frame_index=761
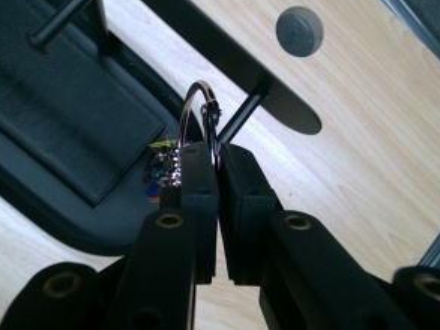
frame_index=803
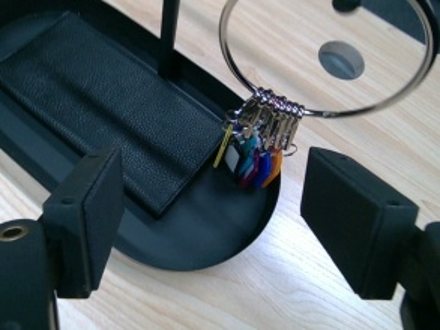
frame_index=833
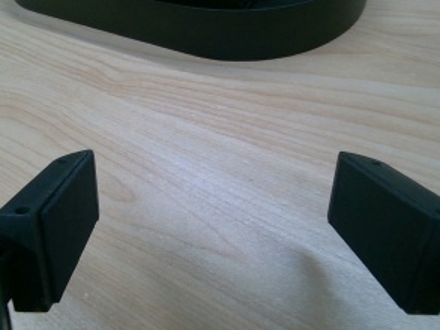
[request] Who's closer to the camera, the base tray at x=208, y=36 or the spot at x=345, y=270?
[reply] spot at x=345, y=270
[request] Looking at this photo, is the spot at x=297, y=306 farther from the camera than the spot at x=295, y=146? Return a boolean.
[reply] false
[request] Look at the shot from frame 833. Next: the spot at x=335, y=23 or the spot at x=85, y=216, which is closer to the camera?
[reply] spot at x=85, y=216
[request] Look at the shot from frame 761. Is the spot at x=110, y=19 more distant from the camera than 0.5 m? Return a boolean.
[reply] false
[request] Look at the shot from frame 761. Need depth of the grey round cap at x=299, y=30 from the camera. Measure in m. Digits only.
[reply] 0.325
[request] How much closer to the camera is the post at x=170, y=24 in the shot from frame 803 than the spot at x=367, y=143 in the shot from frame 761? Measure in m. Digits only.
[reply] 0.106
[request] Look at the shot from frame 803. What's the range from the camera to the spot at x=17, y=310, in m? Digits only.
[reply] 0.047
